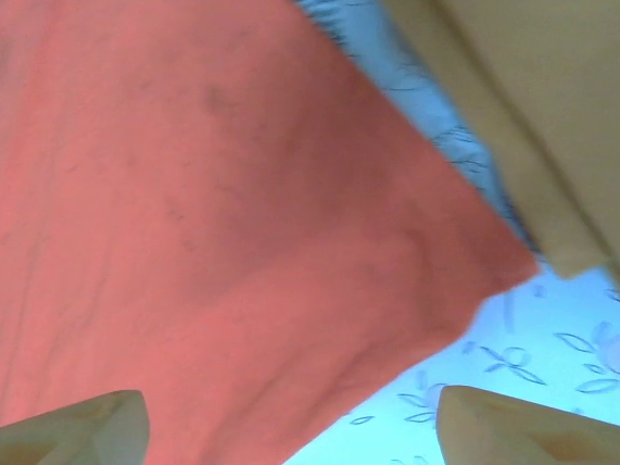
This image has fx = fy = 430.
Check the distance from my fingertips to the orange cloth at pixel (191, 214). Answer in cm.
13.3 cm

